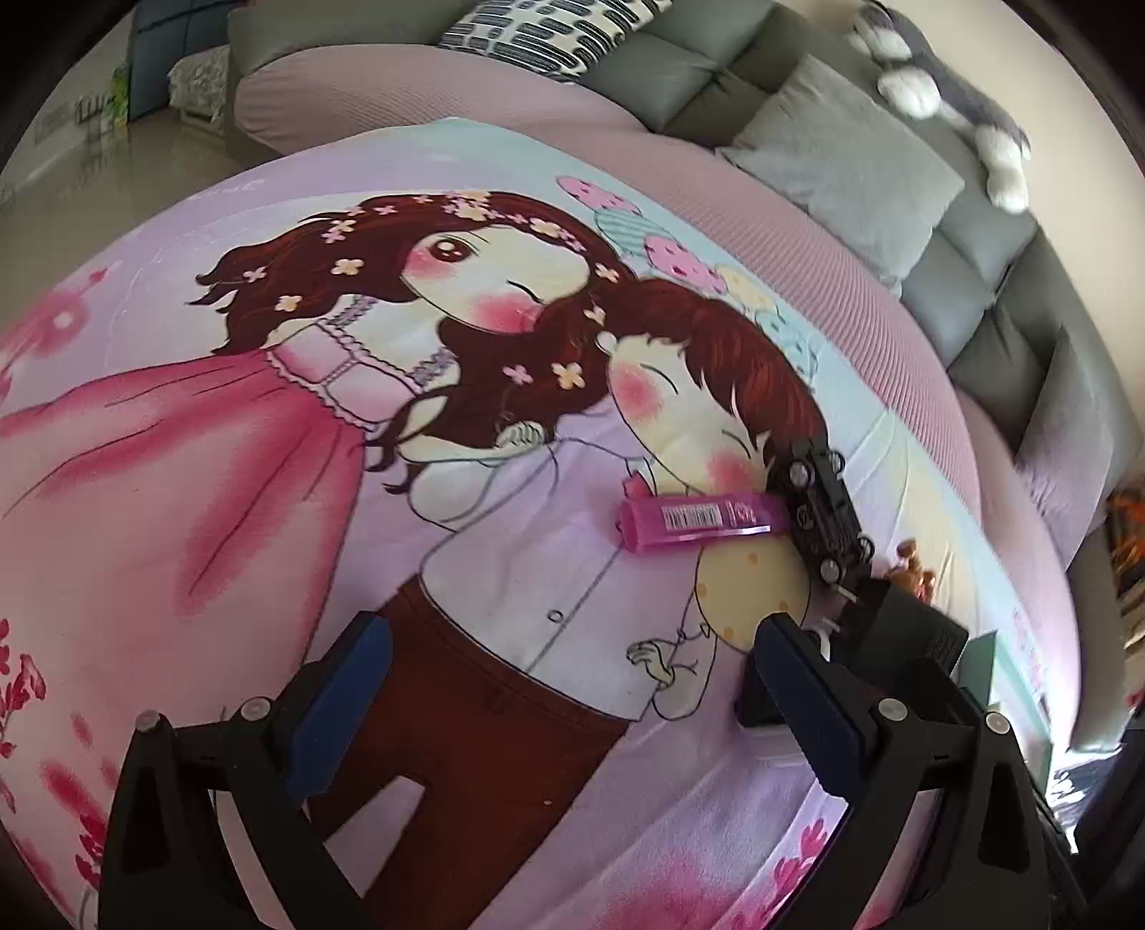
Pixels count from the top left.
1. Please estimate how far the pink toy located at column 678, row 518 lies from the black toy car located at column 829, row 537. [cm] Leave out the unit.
7.4
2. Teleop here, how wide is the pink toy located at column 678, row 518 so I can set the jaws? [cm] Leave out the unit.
1.7
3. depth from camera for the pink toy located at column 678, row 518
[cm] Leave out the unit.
15.4
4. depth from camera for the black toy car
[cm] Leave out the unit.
16.5
